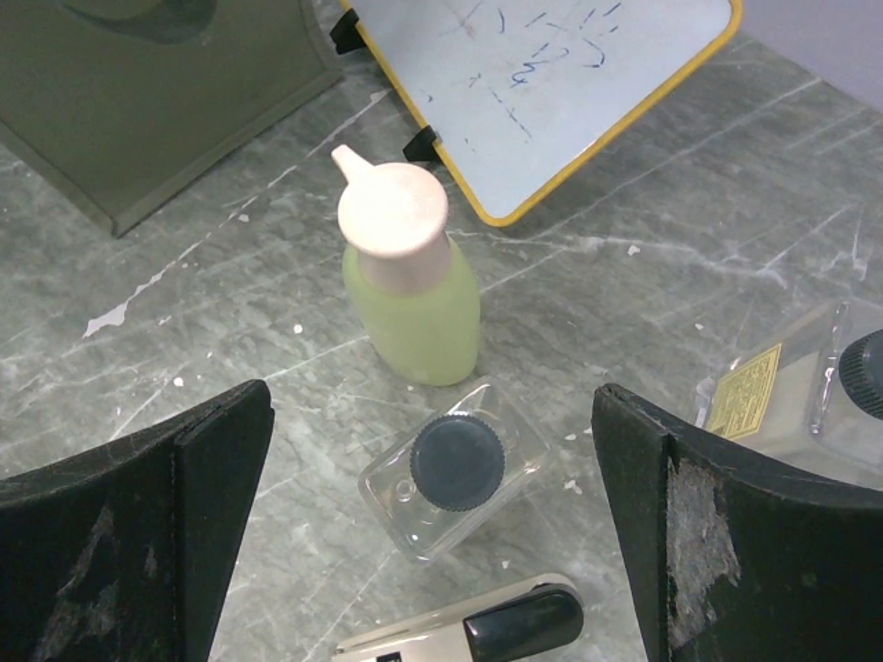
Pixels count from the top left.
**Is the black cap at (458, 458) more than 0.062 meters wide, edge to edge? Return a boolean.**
false

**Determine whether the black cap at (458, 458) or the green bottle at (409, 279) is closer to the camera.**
black cap

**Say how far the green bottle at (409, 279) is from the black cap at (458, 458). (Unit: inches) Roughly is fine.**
4

